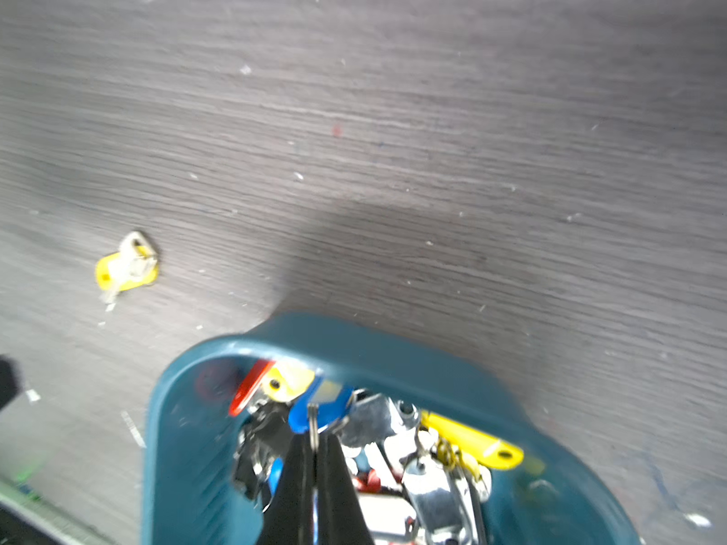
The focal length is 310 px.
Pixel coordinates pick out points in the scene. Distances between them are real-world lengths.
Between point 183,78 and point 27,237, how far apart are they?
0.567ft

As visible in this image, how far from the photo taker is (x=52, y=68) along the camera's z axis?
0.160m

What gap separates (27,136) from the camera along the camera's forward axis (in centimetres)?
17.4

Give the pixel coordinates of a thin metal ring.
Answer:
(312, 425)

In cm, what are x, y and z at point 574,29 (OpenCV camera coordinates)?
(7.5, -8.2, 12.3)

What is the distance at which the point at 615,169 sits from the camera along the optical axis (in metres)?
0.130

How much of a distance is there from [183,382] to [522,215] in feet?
0.491

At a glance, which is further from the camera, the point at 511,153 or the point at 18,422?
the point at 18,422

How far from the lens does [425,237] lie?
146 millimetres

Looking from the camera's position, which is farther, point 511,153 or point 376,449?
point 376,449

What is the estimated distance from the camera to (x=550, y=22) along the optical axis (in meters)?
0.124

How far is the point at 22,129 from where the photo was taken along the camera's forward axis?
0.173m

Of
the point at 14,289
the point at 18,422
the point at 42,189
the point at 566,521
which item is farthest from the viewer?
the point at 18,422

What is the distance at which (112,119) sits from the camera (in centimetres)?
16.0

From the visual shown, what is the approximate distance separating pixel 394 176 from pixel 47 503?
1.375 ft

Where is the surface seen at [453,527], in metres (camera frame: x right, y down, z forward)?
(0.043, 0.118, 0.158)

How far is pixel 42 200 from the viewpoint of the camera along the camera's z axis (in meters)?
0.182

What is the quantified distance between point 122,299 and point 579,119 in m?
0.261
